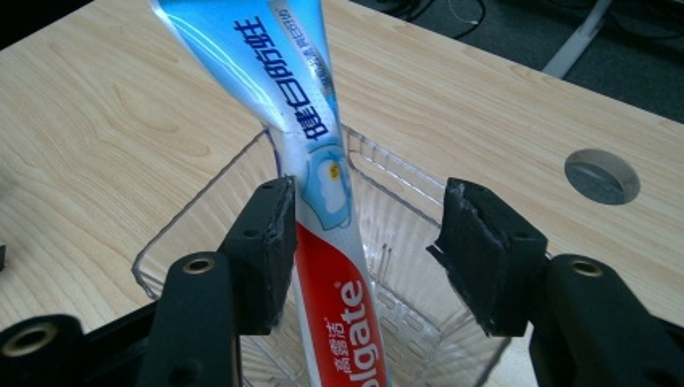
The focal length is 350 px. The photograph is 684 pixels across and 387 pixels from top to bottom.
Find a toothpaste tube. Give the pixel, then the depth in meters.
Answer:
(323, 242), 0.105 meters

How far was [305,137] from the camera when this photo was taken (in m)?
0.10

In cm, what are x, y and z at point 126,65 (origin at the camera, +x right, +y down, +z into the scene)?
(-21.5, -12.8, 34.8)

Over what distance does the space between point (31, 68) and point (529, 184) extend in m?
0.48

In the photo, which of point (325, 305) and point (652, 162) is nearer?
point (325, 305)

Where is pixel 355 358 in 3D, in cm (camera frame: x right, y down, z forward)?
(0.4, 5.2, 10.9)

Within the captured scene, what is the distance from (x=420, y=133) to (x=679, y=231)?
0.602 feet

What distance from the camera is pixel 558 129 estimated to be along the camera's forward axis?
27.8 centimetres

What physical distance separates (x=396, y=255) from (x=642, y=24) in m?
1.79

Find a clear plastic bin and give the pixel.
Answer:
(387, 242)

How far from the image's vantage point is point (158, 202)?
0.26m

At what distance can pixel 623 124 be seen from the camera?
279 millimetres

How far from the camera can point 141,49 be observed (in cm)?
36.1

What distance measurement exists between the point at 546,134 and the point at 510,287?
250 mm

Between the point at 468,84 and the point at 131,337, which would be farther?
the point at 468,84

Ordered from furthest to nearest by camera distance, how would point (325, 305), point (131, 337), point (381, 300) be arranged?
point (381, 300)
point (325, 305)
point (131, 337)

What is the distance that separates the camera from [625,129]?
0.28 m

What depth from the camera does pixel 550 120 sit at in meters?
0.28

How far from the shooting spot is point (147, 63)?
1.140 ft
